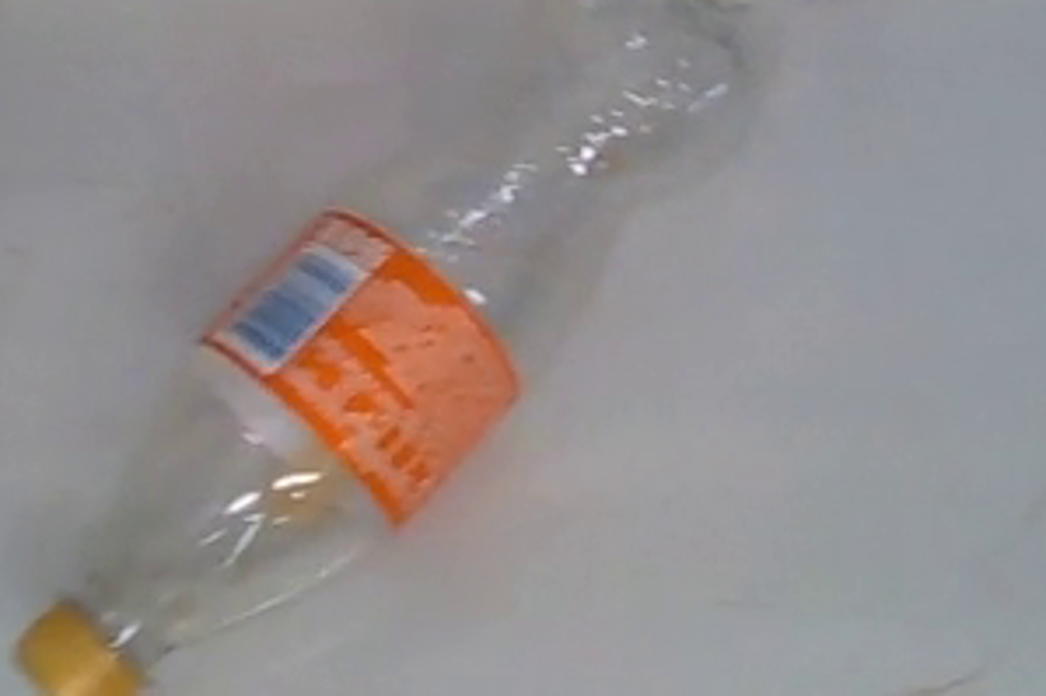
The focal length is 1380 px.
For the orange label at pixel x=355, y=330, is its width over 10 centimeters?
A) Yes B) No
B)
